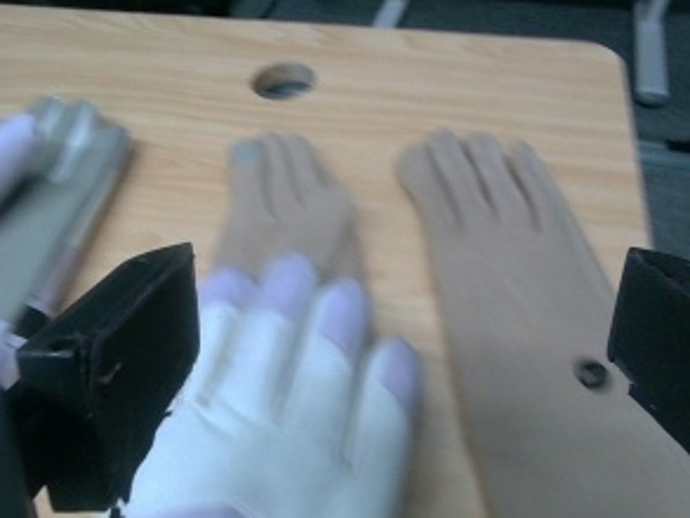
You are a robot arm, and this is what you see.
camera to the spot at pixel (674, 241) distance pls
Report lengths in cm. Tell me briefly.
Roughly 106.3 cm from the viewpoint.
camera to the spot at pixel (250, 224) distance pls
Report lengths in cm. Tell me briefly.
Roughly 28.4 cm from the viewpoint.
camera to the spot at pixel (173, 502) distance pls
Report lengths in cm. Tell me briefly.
Roughly 17.0 cm from the viewpoint.
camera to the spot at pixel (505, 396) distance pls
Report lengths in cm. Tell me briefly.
Roughly 22.1 cm from the viewpoint.
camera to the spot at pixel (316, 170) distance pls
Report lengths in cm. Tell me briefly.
Roughly 31.2 cm from the viewpoint.
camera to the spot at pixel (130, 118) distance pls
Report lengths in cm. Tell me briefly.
Roughly 37.9 cm from the viewpoint.
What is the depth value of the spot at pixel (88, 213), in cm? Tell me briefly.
Approximately 30.2 cm.
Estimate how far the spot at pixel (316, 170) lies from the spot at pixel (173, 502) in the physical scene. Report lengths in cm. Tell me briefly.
Roughly 19.9 cm.
